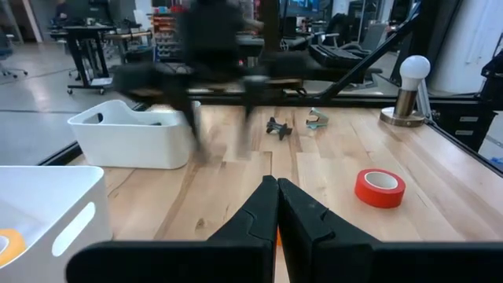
Distance from the fingertips to the yellow tape roll at (x=12, y=246): 30.6 centimeters.
The side offset from the fingertips to the orange-red tape roll at (x=380, y=187) works out to 18.1 centimeters right.
